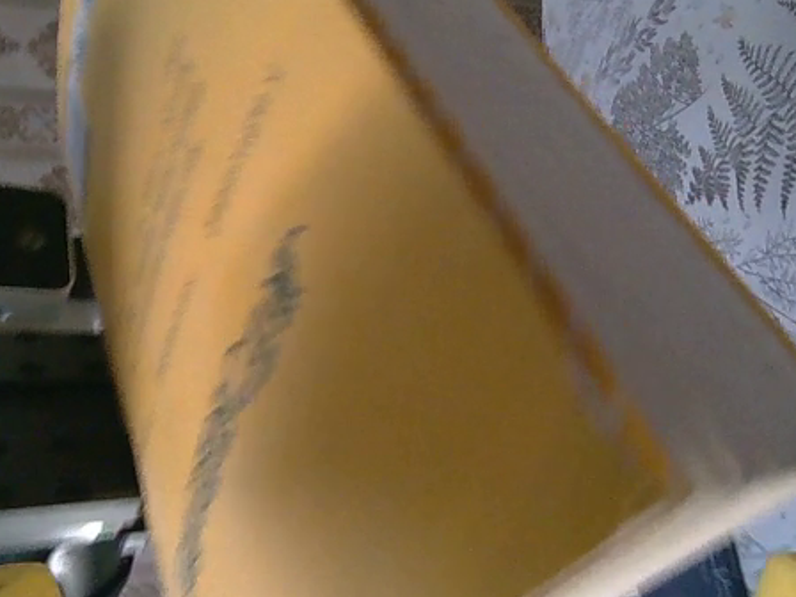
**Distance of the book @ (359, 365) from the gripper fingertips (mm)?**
My estimate: 36 millimetres.

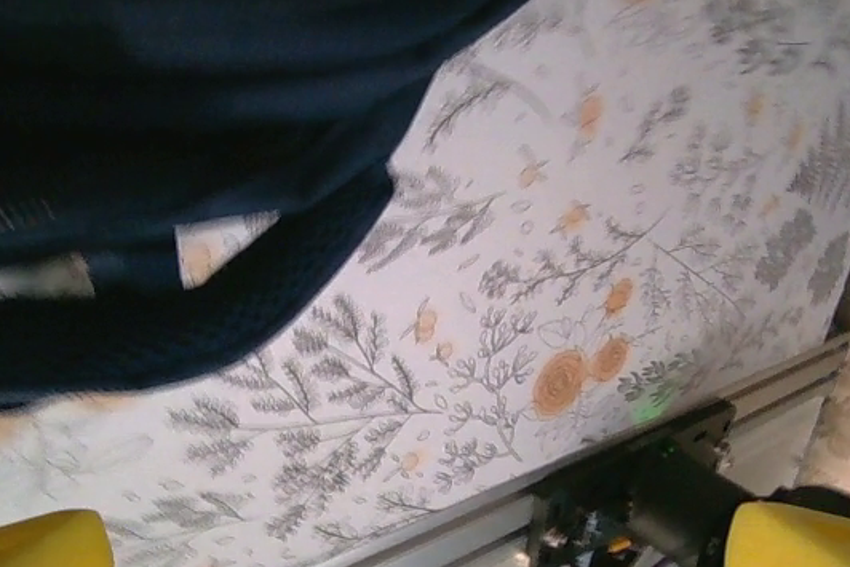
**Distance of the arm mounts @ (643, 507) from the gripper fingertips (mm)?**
My estimate: 329 millimetres.

